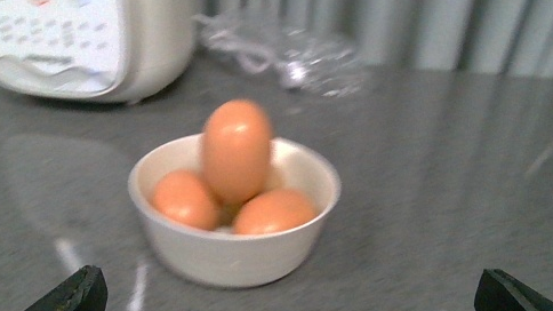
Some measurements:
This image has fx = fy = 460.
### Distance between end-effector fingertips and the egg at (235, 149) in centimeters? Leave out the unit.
15.4

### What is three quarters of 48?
Three quarters of 48 is 36.

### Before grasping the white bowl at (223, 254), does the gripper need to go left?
Yes.

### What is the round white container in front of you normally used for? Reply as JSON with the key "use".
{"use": "holding food"}

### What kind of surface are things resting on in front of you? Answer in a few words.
A dark grey, slightly shiny surface

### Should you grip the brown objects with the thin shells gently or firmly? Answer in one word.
Gently

